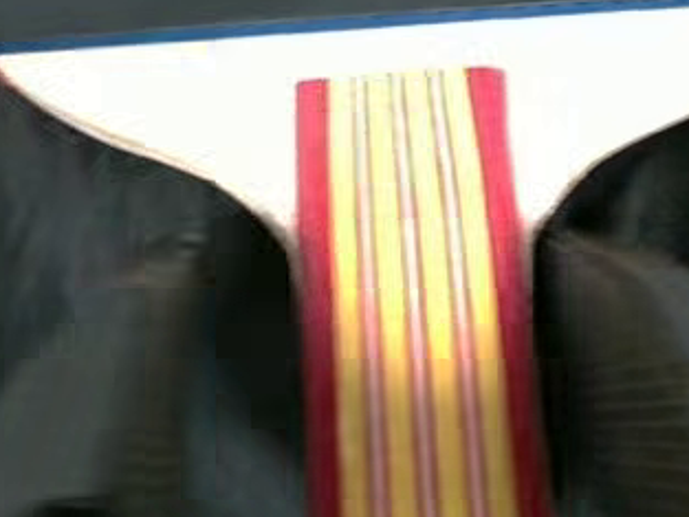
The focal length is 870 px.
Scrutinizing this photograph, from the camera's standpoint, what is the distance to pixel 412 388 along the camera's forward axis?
0.295 feet

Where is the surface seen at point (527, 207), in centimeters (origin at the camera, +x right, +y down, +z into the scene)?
(2.0, -0.6, 9.8)

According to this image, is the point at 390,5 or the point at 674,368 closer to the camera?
the point at 674,368

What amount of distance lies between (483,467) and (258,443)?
0.025 meters

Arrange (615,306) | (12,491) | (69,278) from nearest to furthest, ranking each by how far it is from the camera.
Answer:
(12,491) → (615,306) → (69,278)

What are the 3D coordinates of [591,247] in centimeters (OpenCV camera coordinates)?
(2.5, -0.1, 9.1)

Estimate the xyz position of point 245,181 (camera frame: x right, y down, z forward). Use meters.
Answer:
(-0.011, -0.009, 0.099)

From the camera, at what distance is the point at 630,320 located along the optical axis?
3.20 inches

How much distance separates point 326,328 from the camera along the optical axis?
0.092 meters

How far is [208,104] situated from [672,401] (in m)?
0.060

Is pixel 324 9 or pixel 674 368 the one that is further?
pixel 324 9

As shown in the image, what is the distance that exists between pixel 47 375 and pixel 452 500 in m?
0.040

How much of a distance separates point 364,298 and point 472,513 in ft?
0.077

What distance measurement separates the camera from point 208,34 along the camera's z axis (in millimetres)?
106

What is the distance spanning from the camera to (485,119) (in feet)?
0.332

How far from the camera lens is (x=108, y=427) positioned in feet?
0.213

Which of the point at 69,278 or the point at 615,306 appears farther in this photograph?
the point at 69,278

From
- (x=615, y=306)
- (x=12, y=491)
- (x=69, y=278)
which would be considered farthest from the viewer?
(x=69, y=278)

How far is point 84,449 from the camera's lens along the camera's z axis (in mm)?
63

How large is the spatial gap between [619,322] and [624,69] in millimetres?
37

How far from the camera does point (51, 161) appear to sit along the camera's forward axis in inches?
4.57

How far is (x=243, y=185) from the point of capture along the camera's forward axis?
9.8 centimetres
